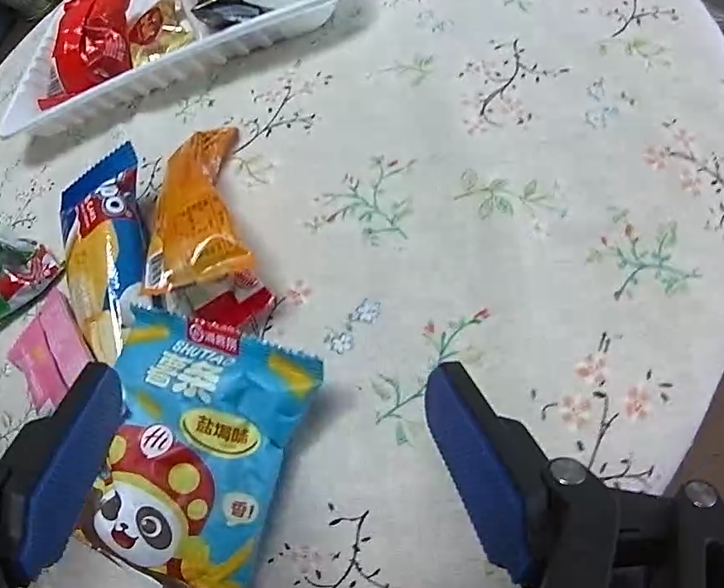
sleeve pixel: no sleeve in view
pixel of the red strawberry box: no red strawberry box visible
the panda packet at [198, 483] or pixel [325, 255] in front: the panda packet at [198, 483]
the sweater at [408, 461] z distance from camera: can't see any sweater
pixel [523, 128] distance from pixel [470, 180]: 35mm
